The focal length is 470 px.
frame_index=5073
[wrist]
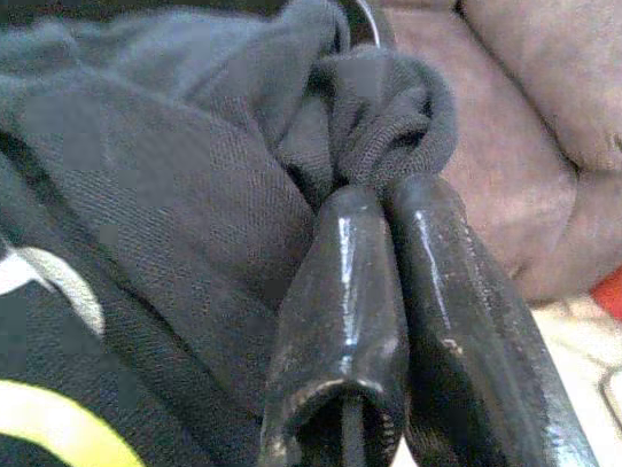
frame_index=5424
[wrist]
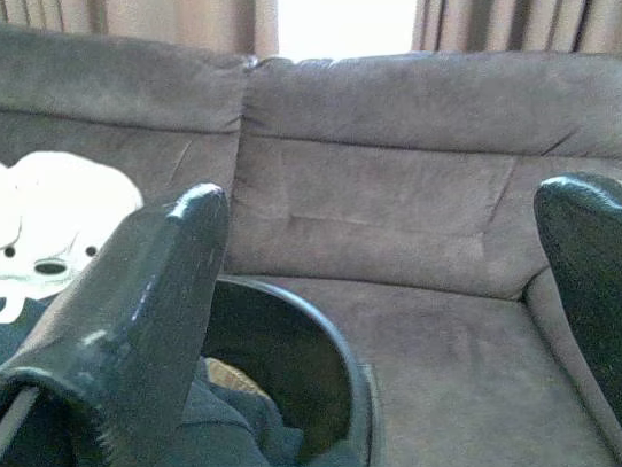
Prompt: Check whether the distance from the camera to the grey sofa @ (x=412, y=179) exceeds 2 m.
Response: no

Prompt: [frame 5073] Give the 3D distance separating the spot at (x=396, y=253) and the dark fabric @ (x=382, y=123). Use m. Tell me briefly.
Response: Estimated: 0.045 m.

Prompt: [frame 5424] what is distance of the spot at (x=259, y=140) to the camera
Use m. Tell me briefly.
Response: Estimated at 1.037 m.

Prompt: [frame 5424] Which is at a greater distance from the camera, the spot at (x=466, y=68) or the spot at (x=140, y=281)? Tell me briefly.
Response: Looks like the spot at (x=466, y=68).

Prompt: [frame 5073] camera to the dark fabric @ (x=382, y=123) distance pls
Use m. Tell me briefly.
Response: About 0.107 m from the camera.

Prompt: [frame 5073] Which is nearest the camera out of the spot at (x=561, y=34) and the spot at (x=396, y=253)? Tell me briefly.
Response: Closer: the spot at (x=396, y=253)

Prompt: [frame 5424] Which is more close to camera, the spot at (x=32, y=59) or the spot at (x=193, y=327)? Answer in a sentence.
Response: It looks like the spot at (x=193, y=327) is nearer.

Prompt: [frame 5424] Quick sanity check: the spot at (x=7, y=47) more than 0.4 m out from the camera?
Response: yes

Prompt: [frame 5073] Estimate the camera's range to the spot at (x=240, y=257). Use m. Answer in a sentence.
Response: I'd estimate 0.096 m.

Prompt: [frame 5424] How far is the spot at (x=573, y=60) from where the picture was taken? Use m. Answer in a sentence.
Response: I'd estimate 0.941 m.

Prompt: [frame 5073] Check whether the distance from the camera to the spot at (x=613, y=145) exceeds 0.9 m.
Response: no

